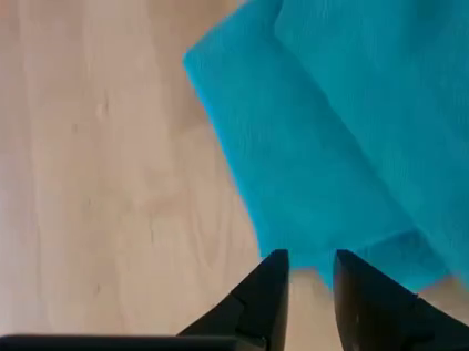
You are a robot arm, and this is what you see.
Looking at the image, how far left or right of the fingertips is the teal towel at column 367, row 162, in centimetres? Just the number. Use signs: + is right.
2.8
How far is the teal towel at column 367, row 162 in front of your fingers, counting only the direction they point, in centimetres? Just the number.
5.4
